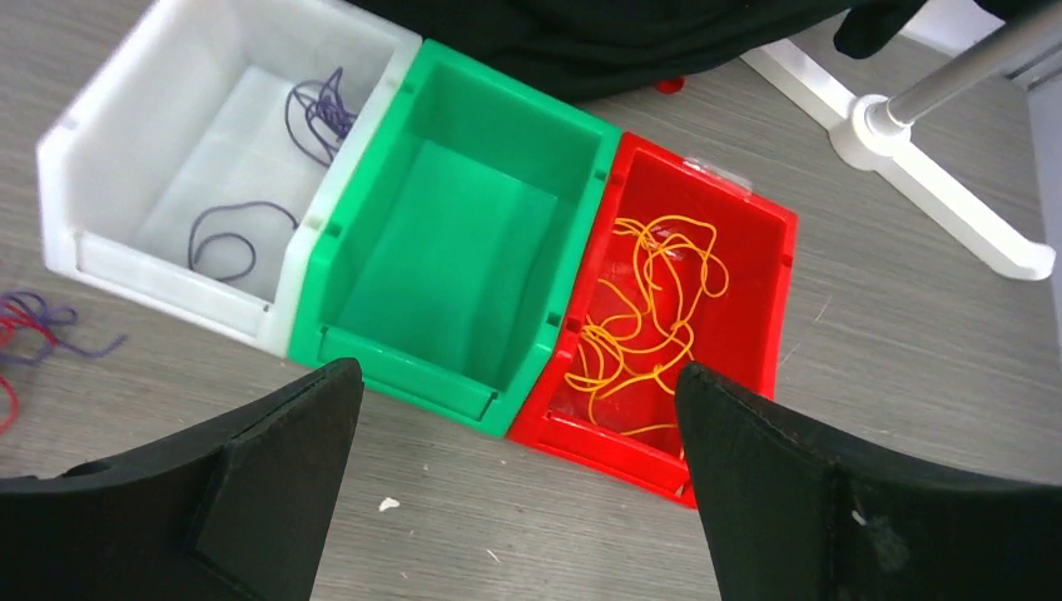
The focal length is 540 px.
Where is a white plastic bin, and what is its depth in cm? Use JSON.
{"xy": [167, 144], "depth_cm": 29.5}
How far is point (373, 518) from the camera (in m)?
0.291
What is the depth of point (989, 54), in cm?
35.6
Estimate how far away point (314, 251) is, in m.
0.246
